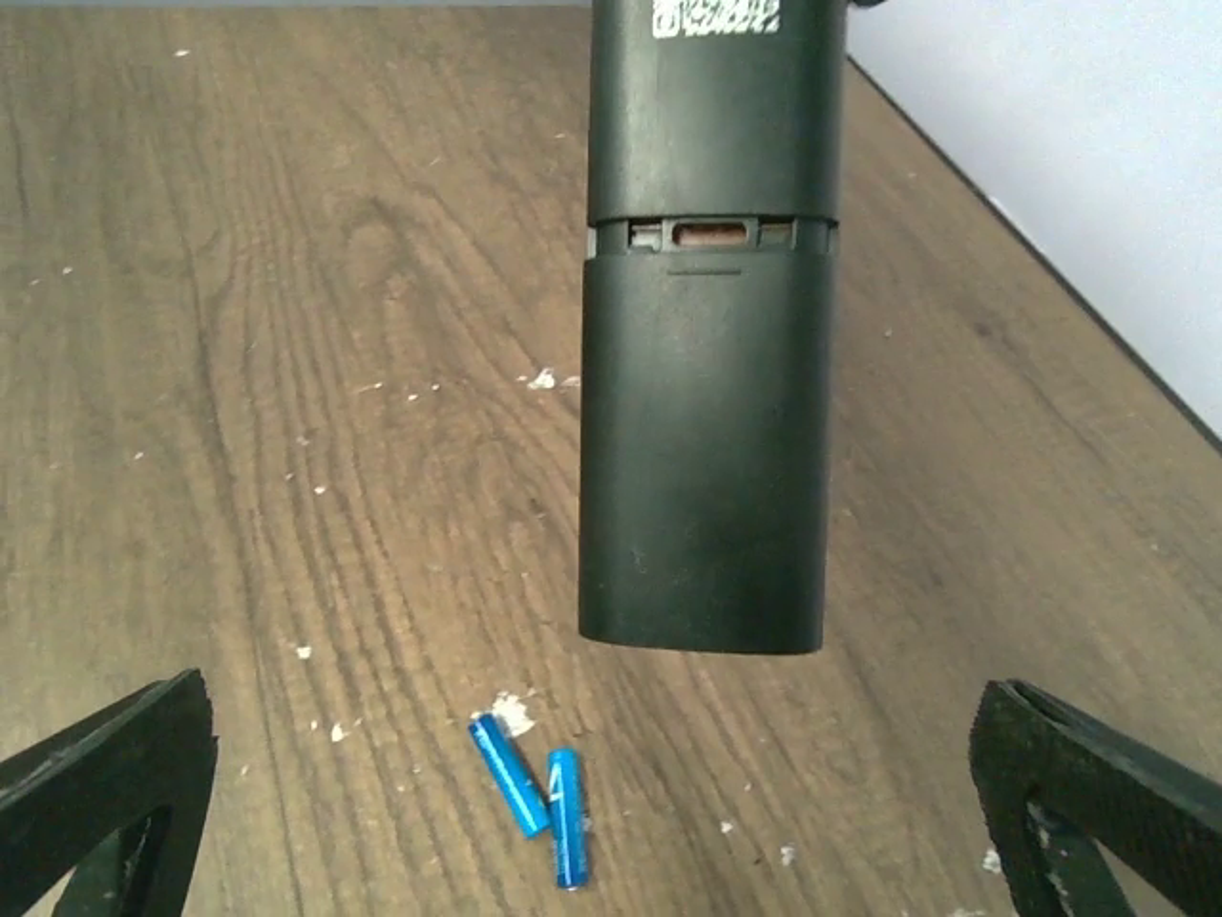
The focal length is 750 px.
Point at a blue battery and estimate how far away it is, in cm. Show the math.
Pixel: (510, 774)
Opposite edges: (480, 716), (542, 832)
Span in the image = sqrt((542 - 480)^2 + (832 - 716)^2) = 132 px
Real span ≈ 4.4 cm
Distance = focal length * real span / span in the image = 750 * 4.4 / 132 = 25.0 cm
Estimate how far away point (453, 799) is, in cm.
25.4
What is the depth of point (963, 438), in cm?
40.1
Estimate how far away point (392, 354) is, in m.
0.354
